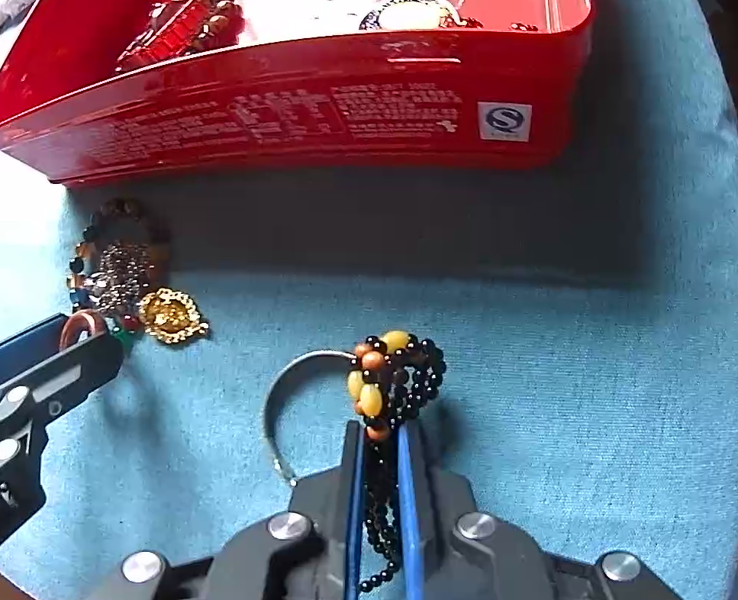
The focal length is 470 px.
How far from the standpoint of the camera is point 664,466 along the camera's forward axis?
0.118m

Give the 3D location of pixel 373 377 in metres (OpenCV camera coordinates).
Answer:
(0.001, 0.019, 0.117)

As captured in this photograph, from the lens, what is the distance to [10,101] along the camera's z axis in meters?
0.167

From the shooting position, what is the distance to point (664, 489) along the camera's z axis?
4.58 inches

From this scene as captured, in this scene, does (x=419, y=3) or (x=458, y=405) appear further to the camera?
(x=419, y=3)

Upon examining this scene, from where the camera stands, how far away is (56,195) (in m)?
0.213

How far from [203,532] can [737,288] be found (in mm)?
211

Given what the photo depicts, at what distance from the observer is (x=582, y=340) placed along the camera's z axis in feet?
0.441

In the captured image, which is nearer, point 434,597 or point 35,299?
point 434,597

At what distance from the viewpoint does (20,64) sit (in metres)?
0.167

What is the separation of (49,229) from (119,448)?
0.128 metres

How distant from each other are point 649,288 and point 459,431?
0.254 feet

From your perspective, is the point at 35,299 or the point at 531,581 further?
the point at 35,299

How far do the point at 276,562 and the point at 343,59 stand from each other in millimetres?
113

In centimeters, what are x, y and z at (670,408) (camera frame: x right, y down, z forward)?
(9.4, 3.3, 12.2)

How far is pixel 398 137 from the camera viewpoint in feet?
0.471

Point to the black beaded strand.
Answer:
[399, 384]

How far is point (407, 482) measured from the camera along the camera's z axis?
92 millimetres
